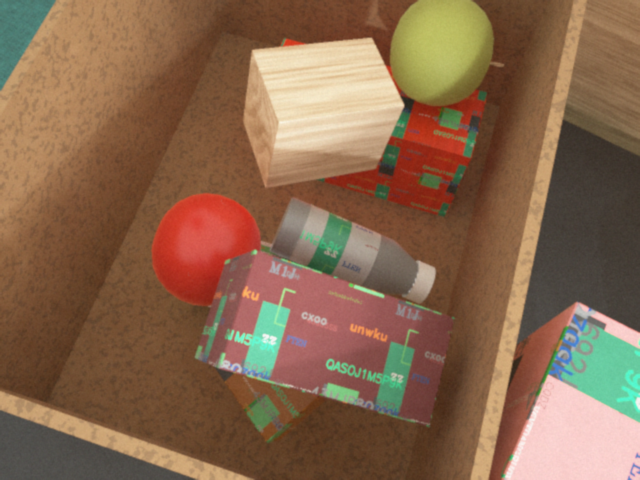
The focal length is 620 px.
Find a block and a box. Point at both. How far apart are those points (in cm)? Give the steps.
Block: at (319, 110), depth ≈ 38.5 cm
Box: at (325, 337), depth ≈ 32.8 cm
Difference in the image plane ≈ 13.1 cm
Depth difference = 38.5 - 32.8 = 5.7 cm
Distance = √(difference in the image plane² + depth difference²) = √(13.1² + 5.7²) = 14.3 cm
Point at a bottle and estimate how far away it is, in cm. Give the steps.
Location: (350, 252)
Edge pixels: (280, 223), (430, 286)
Size in the image = √((430 - 280)² + (286 - 223)²) = 163 px
Actual size ≈ 12.1 cm
Distance = focal length · actual size / size in the image = 620 · 12.1 / 163 = 46.0 cm
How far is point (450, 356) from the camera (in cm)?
43.5
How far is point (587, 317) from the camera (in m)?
0.313
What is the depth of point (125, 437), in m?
0.278
